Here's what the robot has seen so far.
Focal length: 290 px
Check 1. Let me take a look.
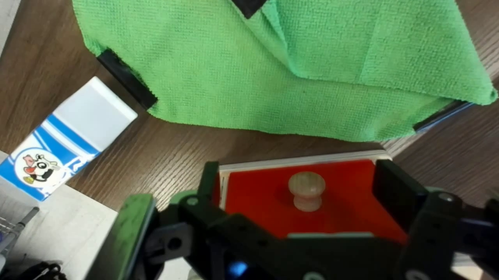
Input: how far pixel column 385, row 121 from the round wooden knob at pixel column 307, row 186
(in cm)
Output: 8.4 cm
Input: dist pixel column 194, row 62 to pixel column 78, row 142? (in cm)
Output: 9.6 cm
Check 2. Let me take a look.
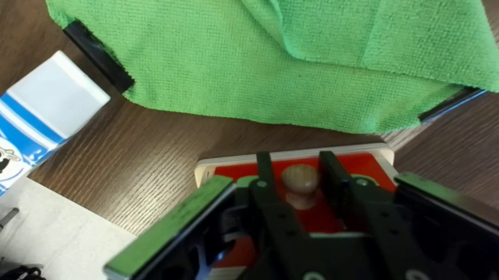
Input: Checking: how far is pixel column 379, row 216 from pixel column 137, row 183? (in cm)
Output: 19.7 cm
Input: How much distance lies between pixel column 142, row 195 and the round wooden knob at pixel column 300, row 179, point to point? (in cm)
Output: 14.8 cm
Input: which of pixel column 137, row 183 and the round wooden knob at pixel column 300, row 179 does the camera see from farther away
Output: pixel column 137, row 183
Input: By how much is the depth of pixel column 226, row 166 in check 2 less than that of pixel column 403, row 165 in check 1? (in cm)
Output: 3.3 cm
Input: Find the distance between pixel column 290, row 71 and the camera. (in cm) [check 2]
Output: 18.6 cm
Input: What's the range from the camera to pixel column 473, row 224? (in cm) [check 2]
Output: 9.7 cm
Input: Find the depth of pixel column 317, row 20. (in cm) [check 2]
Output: 17.0 cm
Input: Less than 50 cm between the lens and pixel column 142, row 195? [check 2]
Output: yes
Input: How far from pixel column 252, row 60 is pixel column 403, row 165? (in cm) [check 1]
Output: 15.5 cm
